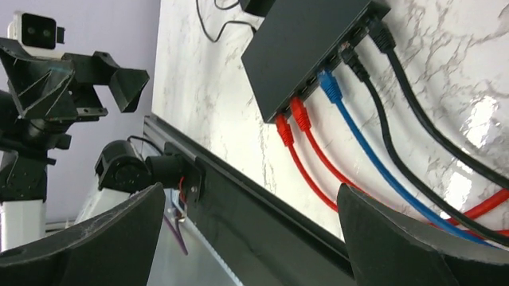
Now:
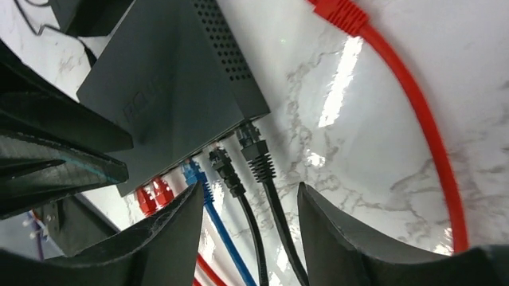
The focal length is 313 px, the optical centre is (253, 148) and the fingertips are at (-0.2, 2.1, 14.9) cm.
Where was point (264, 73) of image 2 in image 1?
out of view
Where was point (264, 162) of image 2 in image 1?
[385, 33]
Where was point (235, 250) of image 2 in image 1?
[362, 137]
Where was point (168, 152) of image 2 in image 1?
[308, 61]
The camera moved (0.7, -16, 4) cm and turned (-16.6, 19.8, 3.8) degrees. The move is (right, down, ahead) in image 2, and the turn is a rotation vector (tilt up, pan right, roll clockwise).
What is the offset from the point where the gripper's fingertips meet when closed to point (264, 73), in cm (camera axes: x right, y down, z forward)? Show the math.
Same point in image 1: out of view, so can't triangulate
Depth by eye ≈ 17.7 cm
Right of the camera = (x - centre x) × depth / focal length = (264 - 253) × 17.7 / 313 = 0.6 cm
Down from the camera = (y - centre y) × depth / focal length = (73 - 148) × 17.7 / 313 = -4.2 cm
From the fingertips = (right, down, depth) - fingertips = (0.6, -4.2, 17.7) - (-0.2, 2.1, 14.9) = (0.8, -6.3, 2.8) cm
Would closing now pinch that exact spot? no
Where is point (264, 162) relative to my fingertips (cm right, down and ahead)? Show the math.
Same point in image 1: (385, 33)
Lens distortion: small
Corrected for the turn = (385, 33) rotated by (16.6, -19.8, -3.8) degrees = (269, -77)
Shift in y = -77 - 162 = -239 px
Pixels from centre = -77 - 148 = -225 px
Depth = (focal length × move down - pixels from centre × move ahead) / shift = (313 × (-16) - (-225) × 4) / (-239) = (-5008 - (-900)) / (-239) = -4108 / (-239) = 17.2 cm
Right of the camera = (x - centre x) × depth / focal length = (264 - 253) × 17.2 / 313 = 0.6 cm
Down from the camera = (y - centre y) × depth / focal length = (162 - 148) × 17.2 / 313 = 0.8 cm
From the fingertips = (right, down, depth) - fingertips = (0.6, 0.8, 17.2) - (-0.2, 2.1, 14.9) = (0.8, -1.3, 2.3) cm
Would closing now pinch that exact spot? no
